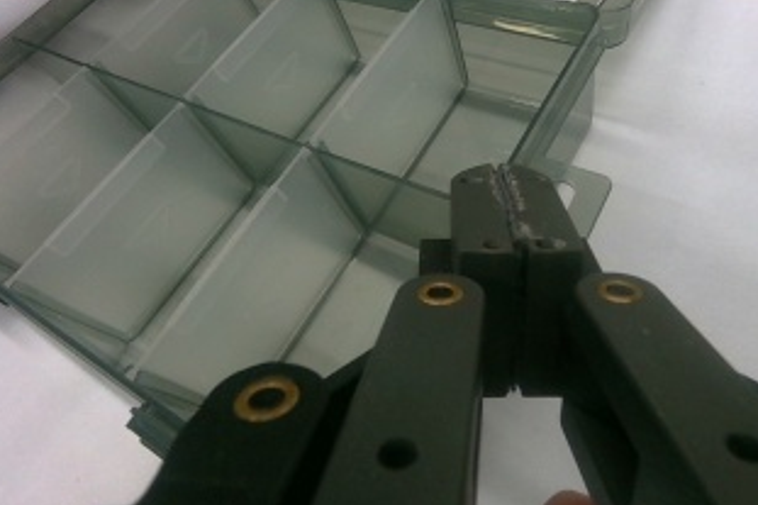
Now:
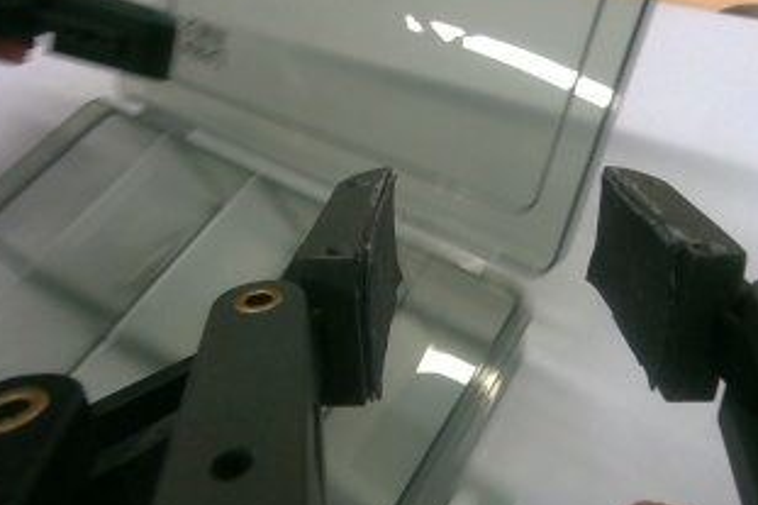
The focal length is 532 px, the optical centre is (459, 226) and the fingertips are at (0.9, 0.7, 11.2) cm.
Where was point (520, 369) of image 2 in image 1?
[590, 133]
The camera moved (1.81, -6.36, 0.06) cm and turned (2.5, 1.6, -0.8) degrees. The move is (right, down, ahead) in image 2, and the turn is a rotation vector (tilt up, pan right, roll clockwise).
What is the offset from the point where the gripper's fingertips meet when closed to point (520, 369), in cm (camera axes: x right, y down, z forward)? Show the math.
In image 1: (590, 133)
Lens distortion: small
Corrected for the turn = (590, 133) rotated by (-2.5, -1.6, 0.8) degrees = (575, 159)
Shift in y = 159 - 369 = -210 px
Pixels from centre = 159 - 226 = -67 px
Depth = (focal length * move down - pixels from centre * move ahead) / shift = (532 * (-6.36) - (-67) * 0.06) / (-210) = (-3383.52 - (-4.02)) / (-210) = -3379.5 / (-210) = 16.1 cm
Right of the camera = (x - centre x) * depth / focal length = (520 - 459) * 16.1 / 532 = 1.8 cm
Down from the camera = (y - centre y) * depth / focal length = (369 - 226) * 16.1 / 532 = 4.3 cm
Offset = (right, down, depth) - fingertips = (1.8, 4.3, 16.1) - (0.9, 0.7, 11.2) = (0.9, 3.6, 4.9) cm
Would the fingertips close on that exact spot? no
